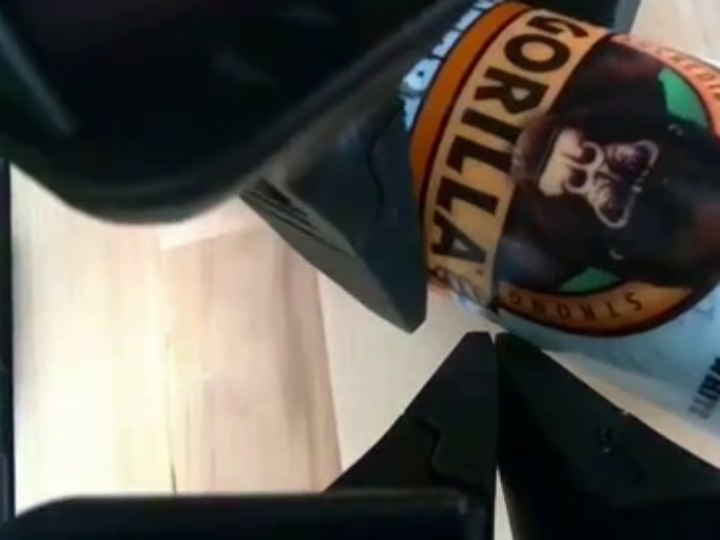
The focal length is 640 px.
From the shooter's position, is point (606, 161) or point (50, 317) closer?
point (606, 161)

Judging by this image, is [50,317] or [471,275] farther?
[50,317]

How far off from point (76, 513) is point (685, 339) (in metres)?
0.07

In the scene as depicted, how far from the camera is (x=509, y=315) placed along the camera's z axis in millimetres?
93

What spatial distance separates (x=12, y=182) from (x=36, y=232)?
0.066 feet

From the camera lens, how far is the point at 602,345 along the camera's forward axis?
0.09 metres

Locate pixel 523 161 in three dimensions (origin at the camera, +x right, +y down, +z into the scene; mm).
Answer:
(22, -15, 83)

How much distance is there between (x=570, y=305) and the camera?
0.09 m

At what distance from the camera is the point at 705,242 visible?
0.245 feet

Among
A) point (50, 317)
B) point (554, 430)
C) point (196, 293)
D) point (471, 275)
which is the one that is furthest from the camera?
point (50, 317)

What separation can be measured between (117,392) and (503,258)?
4.91 inches

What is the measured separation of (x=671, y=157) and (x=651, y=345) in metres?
0.03

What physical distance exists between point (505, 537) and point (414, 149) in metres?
0.08

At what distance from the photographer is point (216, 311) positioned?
167mm

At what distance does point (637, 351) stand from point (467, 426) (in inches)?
1.16

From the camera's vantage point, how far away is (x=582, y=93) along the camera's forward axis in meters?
0.08

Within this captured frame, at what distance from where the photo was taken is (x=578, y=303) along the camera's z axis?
0.278 ft

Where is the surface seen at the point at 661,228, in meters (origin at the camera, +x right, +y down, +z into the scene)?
(0.038, -0.005, 0.076)

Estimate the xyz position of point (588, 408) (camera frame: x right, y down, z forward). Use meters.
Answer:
(0.027, 0.016, 0.074)

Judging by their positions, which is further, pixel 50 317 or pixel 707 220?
pixel 50 317

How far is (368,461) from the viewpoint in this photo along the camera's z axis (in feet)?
0.21

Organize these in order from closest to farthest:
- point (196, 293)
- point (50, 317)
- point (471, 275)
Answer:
point (471, 275), point (196, 293), point (50, 317)

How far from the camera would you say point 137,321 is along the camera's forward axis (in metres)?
0.18
